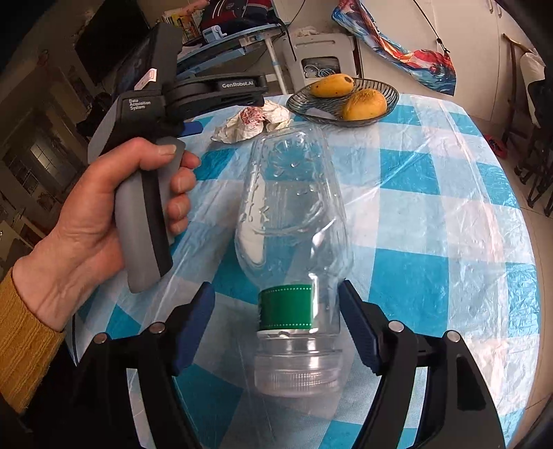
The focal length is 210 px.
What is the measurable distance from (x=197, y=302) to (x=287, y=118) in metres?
0.231

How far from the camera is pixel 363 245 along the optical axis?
0.135 meters

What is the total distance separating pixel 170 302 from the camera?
152 millimetres

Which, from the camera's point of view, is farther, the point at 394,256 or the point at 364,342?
the point at 394,256

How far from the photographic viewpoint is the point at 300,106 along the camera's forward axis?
25.5 cm

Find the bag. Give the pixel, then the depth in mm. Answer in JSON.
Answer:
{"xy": [252, 119], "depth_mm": 230}

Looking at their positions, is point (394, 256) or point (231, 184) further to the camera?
point (231, 184)

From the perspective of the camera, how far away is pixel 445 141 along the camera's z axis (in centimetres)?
16.0

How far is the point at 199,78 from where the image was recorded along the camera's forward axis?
0.361 ft

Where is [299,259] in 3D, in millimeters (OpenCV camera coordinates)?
(11, 14, 105)

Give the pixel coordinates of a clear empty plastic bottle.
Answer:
(294, 221)

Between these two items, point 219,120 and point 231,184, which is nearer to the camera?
point 231,184

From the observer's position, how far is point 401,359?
2.10 inches

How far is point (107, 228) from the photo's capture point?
0.112 metres

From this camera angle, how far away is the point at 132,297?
16.6 centimetres

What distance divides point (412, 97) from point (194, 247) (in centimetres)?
35.3

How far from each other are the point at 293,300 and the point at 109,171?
129 millimetres

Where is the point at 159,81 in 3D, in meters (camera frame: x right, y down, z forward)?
(-0.074, -0.095, 0.094)

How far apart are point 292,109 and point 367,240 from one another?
0.652ft
